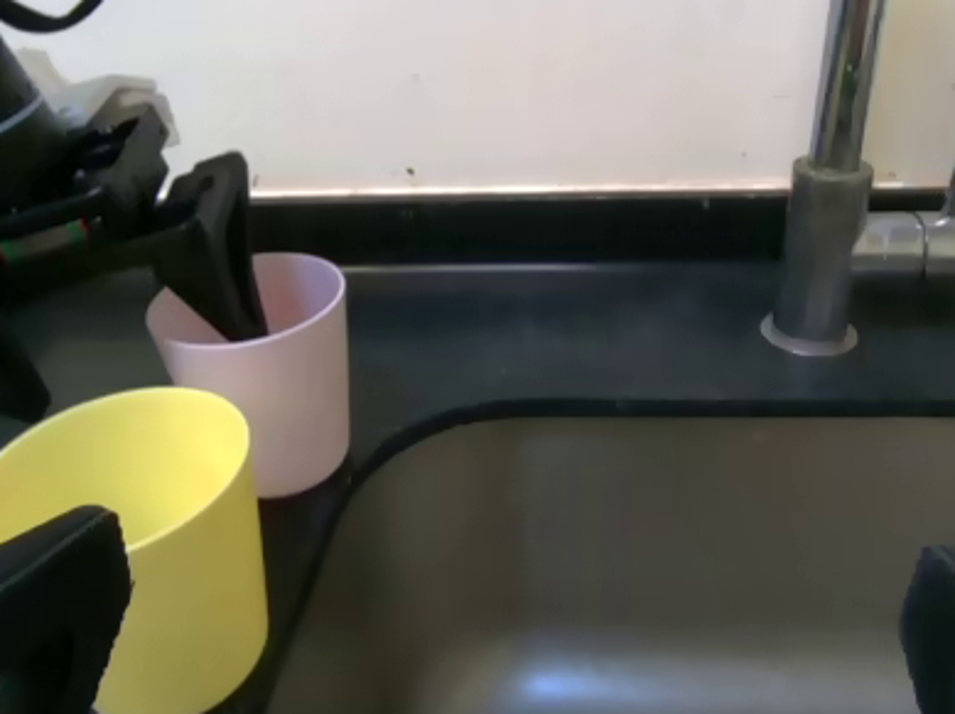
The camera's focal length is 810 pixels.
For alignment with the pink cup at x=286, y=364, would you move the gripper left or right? Left.
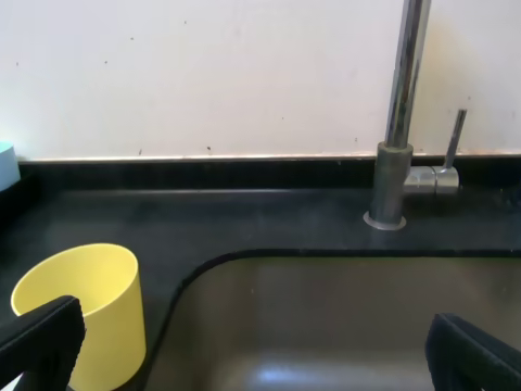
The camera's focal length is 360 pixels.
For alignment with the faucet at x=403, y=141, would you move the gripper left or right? Right.
